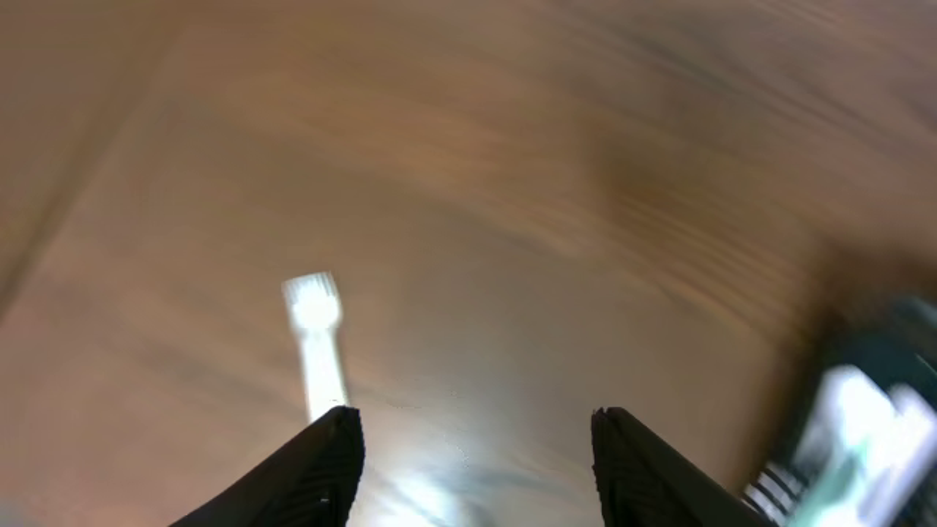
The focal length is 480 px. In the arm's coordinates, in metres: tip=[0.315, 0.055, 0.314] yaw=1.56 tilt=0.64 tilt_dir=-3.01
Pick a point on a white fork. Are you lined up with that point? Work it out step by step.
White fork: pixel (311, 292)
Where the gripper would land, going straight down: (508, 371)
Error right in the image ≈ -0.186 m
Error up in the image ≈ 0.070 m
Image right, in the arm's axes = (cos(yaw), sin(yaw)) = (cos(1.56), sin(1.56)) = (0.011, 1.000)
Image up, in the arm's axes = (-sin(yaw), cos(yaw)) = (-1.000, 0.011)
Move = error right * image right + error up * image up = -0.186 * (0.011, 1.000) + 0.070 * (-1.000, 0.011) = (-0.072, -0.185) m
Goal = tip + move = (0.315, 0.055) + (-0.072, -0.185) = (0.243, -0.130) m
Length of the move = sqrt((-0.072)^2 + (-0.185)^2) = 0.199 m
Lined up (within 0.02 m)? 0.199 >= 0.02, so no
